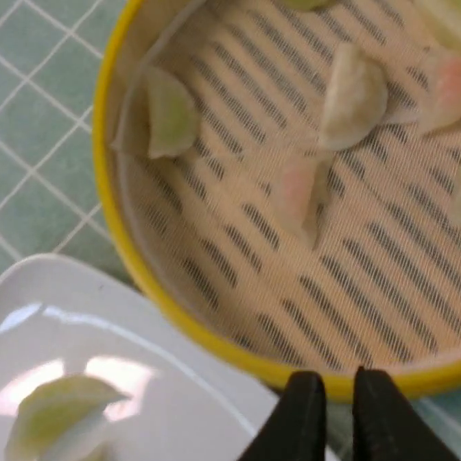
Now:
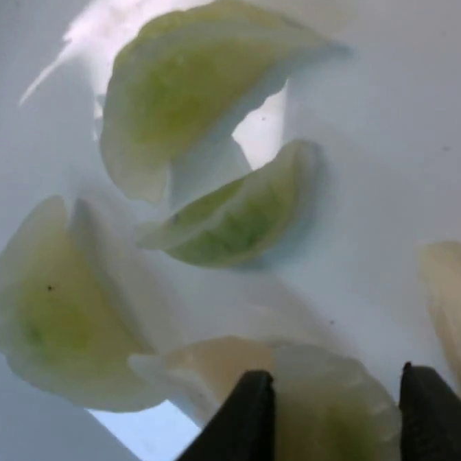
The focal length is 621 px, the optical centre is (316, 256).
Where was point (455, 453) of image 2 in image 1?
on the gripper
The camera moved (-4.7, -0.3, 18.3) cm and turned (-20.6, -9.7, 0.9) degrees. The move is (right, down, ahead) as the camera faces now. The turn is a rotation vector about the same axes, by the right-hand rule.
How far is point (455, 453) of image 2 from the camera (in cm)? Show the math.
Match in image 1: it moves with the camera, so can't triangulate
Depth ~ 8.4 cm
